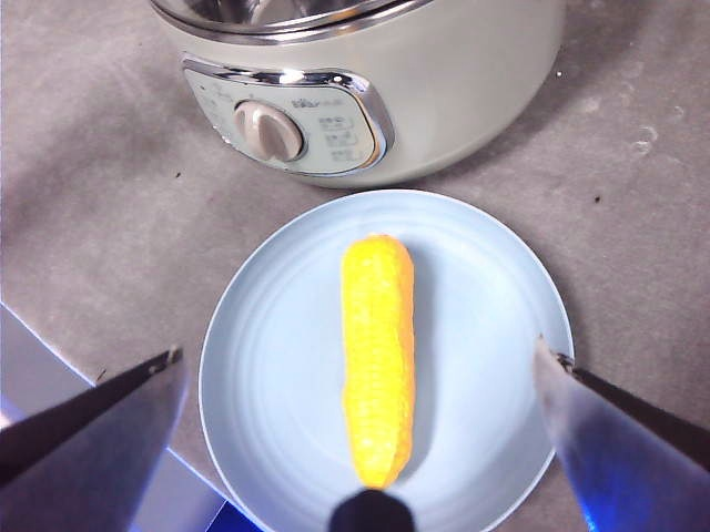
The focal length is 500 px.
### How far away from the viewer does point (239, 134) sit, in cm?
About 28.9 cm.

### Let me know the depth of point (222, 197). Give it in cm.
Somewhere near 37.2 cm.

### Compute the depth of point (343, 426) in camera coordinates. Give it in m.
Looks like 0.266 m.

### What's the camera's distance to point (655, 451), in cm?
About 7.1 cm.

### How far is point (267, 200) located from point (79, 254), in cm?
15.2 cm or so.

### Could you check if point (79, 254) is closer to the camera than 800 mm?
yes

